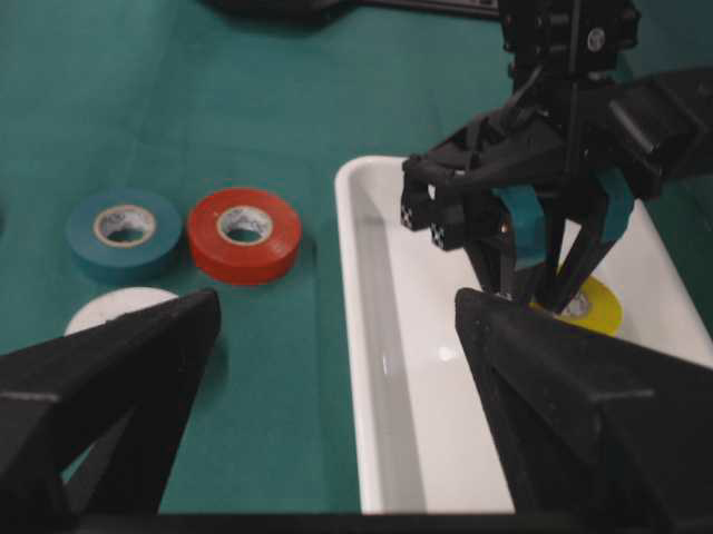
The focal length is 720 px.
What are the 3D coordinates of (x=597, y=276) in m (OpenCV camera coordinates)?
(0.173, -0.001, 0.510)

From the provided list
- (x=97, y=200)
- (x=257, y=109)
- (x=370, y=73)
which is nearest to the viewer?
(x=97, y=200)

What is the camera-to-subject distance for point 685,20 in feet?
2.028

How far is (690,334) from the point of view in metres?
0.440

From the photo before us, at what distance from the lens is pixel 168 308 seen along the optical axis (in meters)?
0.133

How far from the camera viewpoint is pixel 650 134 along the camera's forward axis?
0.286 m

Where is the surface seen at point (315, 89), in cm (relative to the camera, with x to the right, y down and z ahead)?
(-3.0, -15.8, 60.7)

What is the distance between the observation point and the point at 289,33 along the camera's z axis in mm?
660

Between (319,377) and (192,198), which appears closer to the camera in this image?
(319,377)

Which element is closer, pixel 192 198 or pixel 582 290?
pixel 582 290

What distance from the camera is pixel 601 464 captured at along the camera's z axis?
8.5 cm

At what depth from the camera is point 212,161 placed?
1.723ft

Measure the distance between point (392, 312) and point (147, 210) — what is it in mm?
169

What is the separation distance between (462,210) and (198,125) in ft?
0.893

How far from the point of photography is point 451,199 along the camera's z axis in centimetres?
35.3

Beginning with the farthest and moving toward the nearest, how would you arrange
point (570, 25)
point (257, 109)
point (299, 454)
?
point (257, 109) > point (299, 454) > point (570, 25)

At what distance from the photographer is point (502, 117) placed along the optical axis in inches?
13.66

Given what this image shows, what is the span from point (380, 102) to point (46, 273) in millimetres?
308

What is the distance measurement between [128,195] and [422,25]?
37.9cm

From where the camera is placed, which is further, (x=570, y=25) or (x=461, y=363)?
(x=461, y=363)

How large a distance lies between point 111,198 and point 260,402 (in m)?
0.170

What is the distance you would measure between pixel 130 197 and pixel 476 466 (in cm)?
27.2

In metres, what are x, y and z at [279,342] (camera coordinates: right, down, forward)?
(-0.043, 0.039, 0.430)
